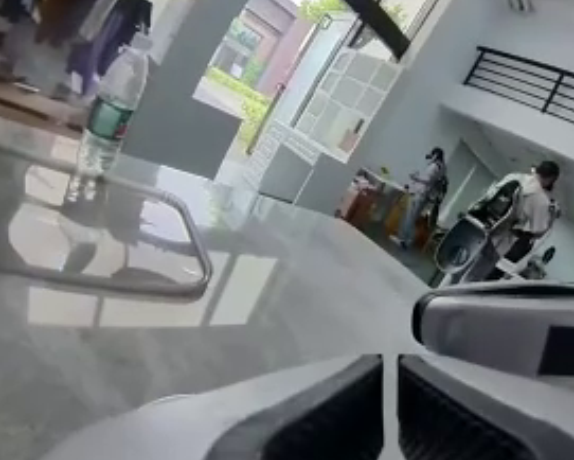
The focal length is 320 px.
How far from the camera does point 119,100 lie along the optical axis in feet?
1.515

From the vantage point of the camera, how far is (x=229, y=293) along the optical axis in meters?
0.424

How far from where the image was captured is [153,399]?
0.245m

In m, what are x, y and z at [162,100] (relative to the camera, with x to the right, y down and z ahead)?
(-0.688, -0.657, 1.645)

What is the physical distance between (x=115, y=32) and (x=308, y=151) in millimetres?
1868

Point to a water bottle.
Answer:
(109, 128)

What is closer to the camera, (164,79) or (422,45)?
(164,79)

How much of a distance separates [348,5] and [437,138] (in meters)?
2.604

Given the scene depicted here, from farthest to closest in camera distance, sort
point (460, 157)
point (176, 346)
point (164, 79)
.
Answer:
point (460, 157) > point (164, 79) > point (176, 346)

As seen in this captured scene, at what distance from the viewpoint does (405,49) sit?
379.1cm

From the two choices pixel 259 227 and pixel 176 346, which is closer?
pixel 176 346

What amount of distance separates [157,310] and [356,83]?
10.390 ft

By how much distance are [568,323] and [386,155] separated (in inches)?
180.13

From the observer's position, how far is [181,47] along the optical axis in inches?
60.32

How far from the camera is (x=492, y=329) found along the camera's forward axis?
10.6cm

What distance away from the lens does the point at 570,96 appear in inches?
113.91

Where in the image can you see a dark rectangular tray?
(54,234)

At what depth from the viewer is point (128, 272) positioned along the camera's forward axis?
365 millimetres

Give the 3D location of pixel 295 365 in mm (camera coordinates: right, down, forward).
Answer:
(5, 152, 357)
